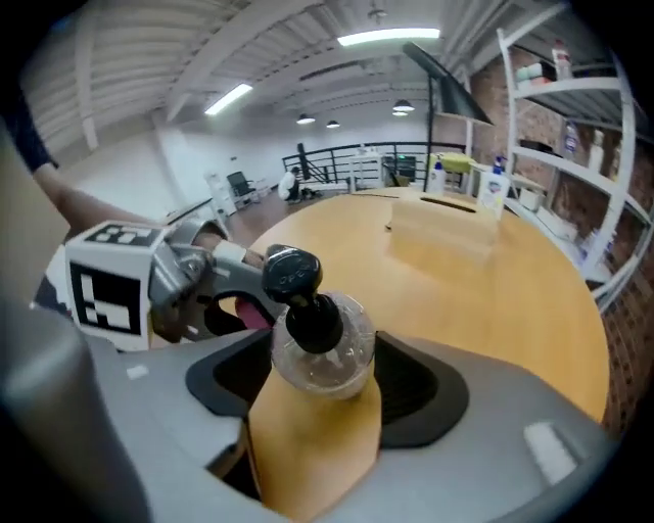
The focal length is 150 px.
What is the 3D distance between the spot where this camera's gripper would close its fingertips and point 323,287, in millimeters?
169

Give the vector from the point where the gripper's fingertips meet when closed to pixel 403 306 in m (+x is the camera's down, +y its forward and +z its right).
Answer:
(0.023, 0.106, 0.126)

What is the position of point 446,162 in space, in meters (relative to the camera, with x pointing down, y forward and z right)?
(-1.198, 1.488, 1.552)

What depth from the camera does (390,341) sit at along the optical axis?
69mm

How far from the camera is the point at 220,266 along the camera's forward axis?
10.3 centimetres

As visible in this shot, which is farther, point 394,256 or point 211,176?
point 211,176

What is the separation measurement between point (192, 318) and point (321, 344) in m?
0.114

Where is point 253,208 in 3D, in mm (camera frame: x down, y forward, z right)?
(-1148, 3432, -1688)

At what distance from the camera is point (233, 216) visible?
3405mm

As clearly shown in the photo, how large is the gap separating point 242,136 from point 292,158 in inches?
60.20

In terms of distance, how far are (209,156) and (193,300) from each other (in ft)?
14.545

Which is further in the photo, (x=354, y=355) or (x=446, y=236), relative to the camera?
(x=446, y=236)

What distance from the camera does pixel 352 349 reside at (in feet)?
0.257

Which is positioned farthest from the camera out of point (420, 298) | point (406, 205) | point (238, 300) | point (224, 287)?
point (406, 205)

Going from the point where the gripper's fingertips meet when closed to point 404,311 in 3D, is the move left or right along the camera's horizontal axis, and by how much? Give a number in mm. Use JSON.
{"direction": "right", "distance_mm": 125}

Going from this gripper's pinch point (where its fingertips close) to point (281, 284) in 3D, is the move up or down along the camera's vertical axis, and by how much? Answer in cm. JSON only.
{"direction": "up", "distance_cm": 4.2}

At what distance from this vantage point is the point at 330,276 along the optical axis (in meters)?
0.294

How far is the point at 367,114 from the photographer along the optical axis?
3.561m

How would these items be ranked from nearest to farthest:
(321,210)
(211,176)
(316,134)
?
(321,210) < (211,176) < (316,134)

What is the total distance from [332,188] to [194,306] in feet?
10.984

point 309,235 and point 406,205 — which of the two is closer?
point 406,205

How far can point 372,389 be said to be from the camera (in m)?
0.137

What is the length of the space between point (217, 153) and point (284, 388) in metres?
4.597

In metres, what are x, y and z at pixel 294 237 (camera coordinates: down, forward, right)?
(-0.056, 0.443, -0.086)

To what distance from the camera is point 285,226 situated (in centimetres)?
52.1

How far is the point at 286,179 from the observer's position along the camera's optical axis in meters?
2.746

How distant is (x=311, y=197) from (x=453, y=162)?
254.0 cm
